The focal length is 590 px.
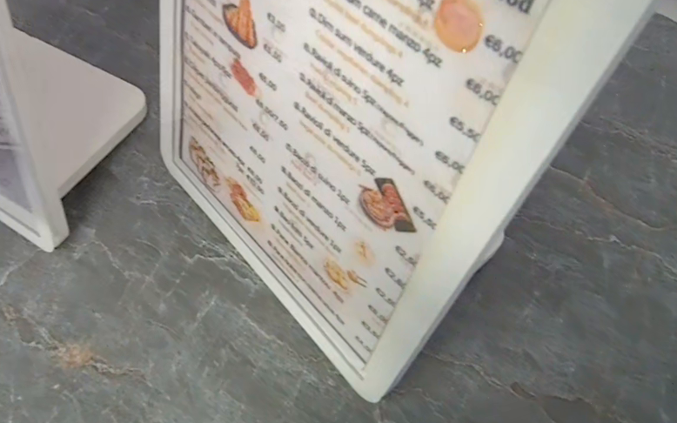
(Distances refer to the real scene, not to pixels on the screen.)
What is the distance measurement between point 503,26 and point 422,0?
22mm

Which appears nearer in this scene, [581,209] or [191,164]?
[191,164]

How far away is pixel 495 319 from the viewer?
293 millimetres

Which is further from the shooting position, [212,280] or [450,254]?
[212,280]

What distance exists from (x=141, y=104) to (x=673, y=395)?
0.294m

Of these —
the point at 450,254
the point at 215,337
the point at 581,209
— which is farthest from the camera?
the point at 581,209

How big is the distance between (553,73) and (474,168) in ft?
0.115

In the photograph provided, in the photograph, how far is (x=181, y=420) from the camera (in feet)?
0.868

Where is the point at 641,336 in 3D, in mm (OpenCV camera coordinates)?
(130, 51, 293)

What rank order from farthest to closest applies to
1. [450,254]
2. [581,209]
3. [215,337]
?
[581,209], [215,337], [450,254]

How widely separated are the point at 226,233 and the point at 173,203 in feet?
0.126

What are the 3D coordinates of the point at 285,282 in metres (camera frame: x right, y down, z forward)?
(-0.027, 0.030, 0.277)

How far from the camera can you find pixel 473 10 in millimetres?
150

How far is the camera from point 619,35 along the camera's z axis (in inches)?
5.16

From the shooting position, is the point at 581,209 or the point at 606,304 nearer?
the point at 606,304

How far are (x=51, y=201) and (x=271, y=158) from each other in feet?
0.380

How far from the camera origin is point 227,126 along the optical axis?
25.3 centimetres

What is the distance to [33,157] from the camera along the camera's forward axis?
23.6cm

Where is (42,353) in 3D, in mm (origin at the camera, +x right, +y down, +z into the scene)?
(-149, 67, 274)

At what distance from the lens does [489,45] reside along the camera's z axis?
151 millimetres

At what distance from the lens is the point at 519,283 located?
0.302 metres

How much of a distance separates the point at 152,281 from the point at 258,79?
4.97 inches

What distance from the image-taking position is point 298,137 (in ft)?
0.728
